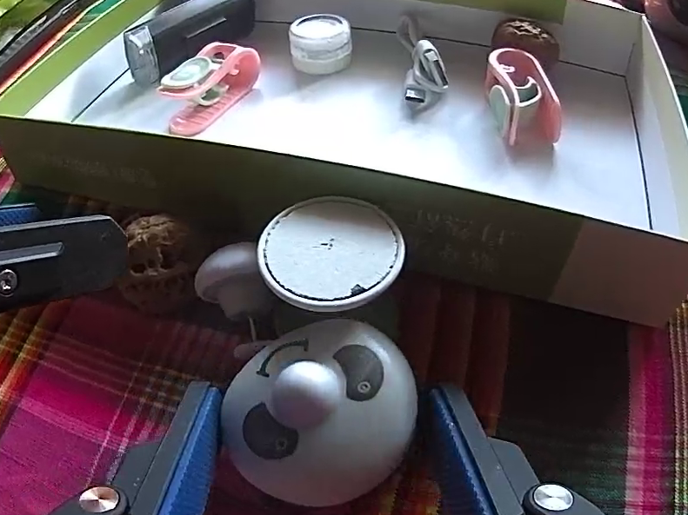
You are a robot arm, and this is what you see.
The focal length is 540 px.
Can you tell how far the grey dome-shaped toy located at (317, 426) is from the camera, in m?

Looks like 0.107 meters.

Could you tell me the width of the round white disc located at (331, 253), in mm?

That'd be about 34 millimeters.

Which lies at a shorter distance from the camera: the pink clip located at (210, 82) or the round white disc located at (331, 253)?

It's the round white disc.

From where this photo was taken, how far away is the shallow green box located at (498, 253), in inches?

I'd say 5.2 inches.

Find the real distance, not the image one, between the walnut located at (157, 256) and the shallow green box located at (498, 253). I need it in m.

Best guess: 0.088 meters.

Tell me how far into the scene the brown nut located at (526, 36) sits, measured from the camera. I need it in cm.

The camera is 19.7 centimeters from the brown nut located at (526, 36).

